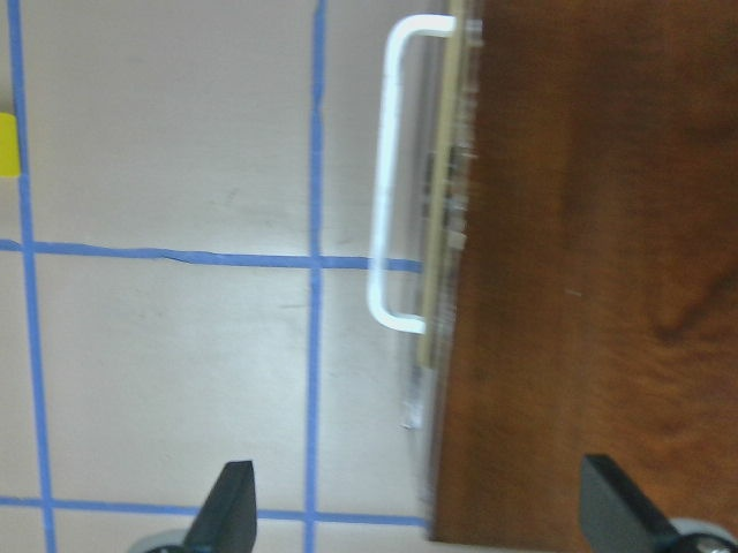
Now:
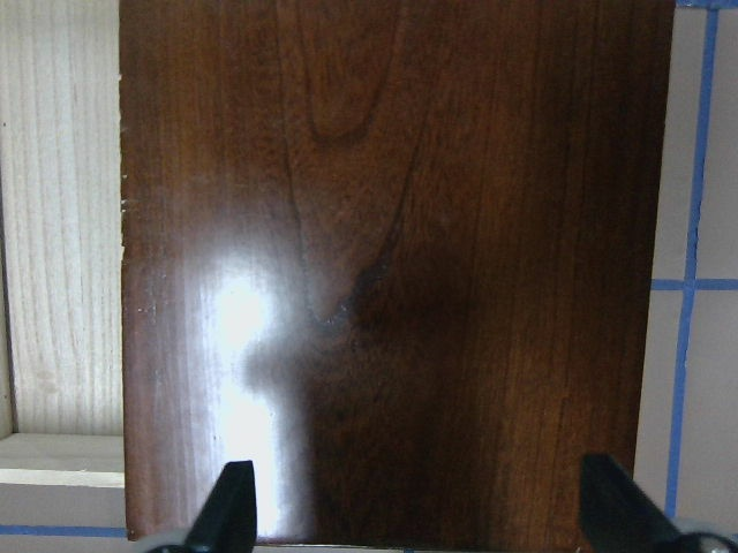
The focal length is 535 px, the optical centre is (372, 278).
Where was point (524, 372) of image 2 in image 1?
out of view
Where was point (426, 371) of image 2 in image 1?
out of view
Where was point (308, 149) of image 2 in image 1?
out of view
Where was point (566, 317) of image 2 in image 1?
out of view
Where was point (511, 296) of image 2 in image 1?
out of view
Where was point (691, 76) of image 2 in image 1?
out of view
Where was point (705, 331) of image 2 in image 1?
out of view
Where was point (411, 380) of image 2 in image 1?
out of view
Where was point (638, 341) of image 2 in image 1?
out of view
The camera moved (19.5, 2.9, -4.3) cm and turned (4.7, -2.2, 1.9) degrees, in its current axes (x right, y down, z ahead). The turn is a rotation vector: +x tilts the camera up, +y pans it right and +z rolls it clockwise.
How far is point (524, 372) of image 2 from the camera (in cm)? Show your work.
Same point in image 1: out of view, so can't triangulate
Estimated depth ≈ 26.5 cm
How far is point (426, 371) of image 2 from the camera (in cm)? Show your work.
Same point in image 1: out of view, so can't triangulate
Estimated depth ≈ 26.4 cm
